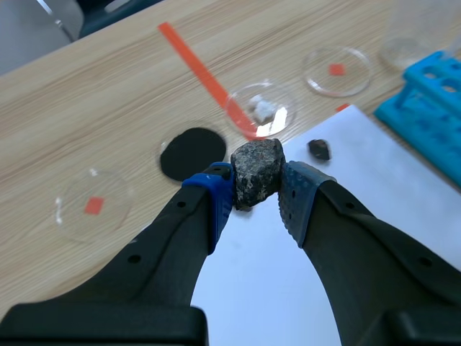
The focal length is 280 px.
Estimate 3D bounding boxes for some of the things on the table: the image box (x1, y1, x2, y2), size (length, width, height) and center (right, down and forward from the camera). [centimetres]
clear petri dish: [224, 81, 297, 138], [8.9, 8.6, 1.5], [3.9, -8.8, 36.9] cm

